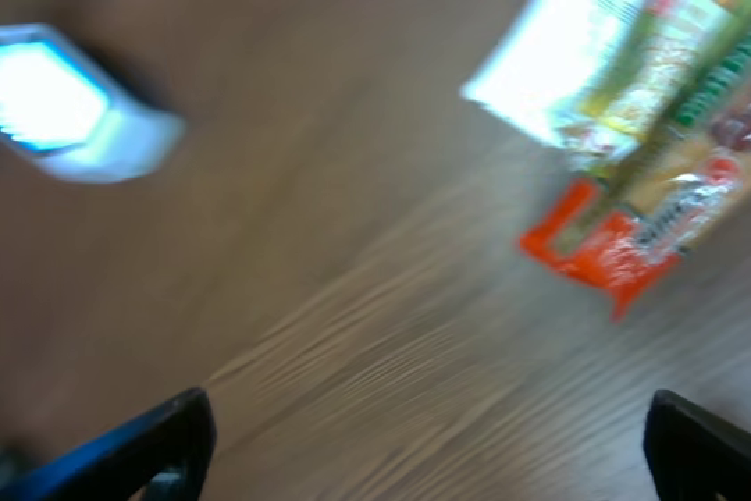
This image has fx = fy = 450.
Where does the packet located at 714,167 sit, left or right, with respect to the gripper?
Right
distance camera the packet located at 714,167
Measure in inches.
10.4 inches
